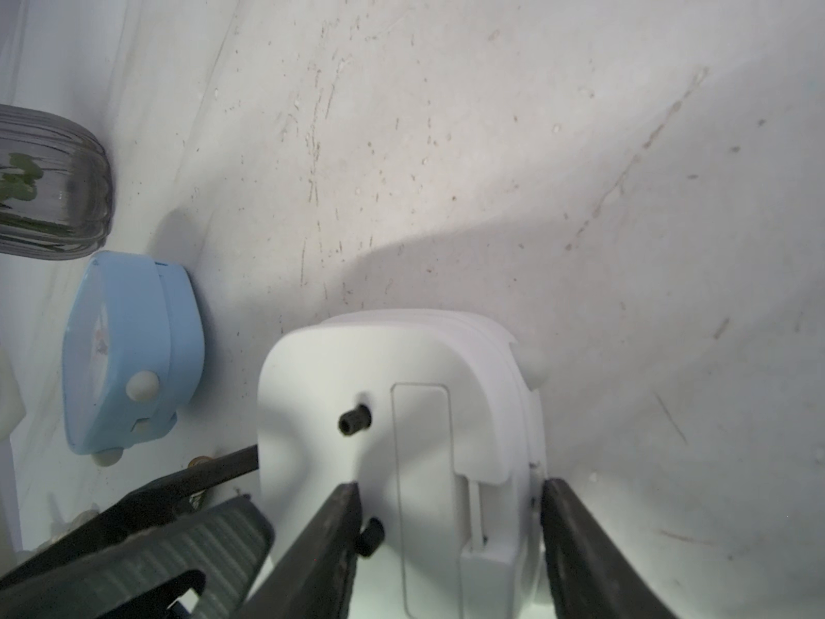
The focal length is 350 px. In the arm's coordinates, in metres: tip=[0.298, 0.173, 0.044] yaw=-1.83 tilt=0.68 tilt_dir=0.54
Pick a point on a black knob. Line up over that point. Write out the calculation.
Black knob: at (353, 421)
Going straight down, the gripper lands at: (450, 499)
Offset right in the picture ≈ -0.018 m
Offset up in the picture ≈ 0.022 m
Picture right, in the arm's axes = (cos(yaw), sin(yaw)) = (cos(-1.83), sin(-1.83)) = (-0.256, -0.967)
Picture up, in the arm's axes = (-sin(yaw), cos(yaw)) = (0.967, -0.256)
Move = offset right · picture right + offset up · picture up = -0.018 · (-0.256, -0.967) + 0.022 · (0.967, -0.256) = (0.026, 0.012) m
Target = tip + move = (0.298, 0.173) + (0.026, 0.012) = (0.324, 0.185) m
Distance to move = √(0.026² + 0.012²) = 0.029 m
Lined up to begin with (within 0.02 m)? 0.029 ≥ 0.02, so no
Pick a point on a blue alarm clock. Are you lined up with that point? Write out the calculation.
Blue alarm clock: at (130, 354)
Going straight down, the gripper lands at: (450, 499)
Offset right in the picture ≈ -0.168 m
Offset up in the picture ≈ 0.026 m
Picture right, in the arm's axes = (cos(yaw), sin(yaw)) = (cos(-1.83), sin(-1.83)) = (-0.256, -0.967)
Picture up, in the arm's axes = (-sin(yaw), cos(yaw)) = (0.967, -0.256)
Move = offset right · picture right + offset up · picture up = -0.168 · (-0.256, -0.967) + 0.026 · (0.967, -0.256) = (0.068, 0.156) m
Target = tip + move = (0.298, 0.173) + (0.068, 0.156) = (0.366, 0.329) m
Distance to move = √(0.068² + 0.156²) = 0.170 m
Lined up (within 0.02 m)? 0.170 ≥ 0.02, so no
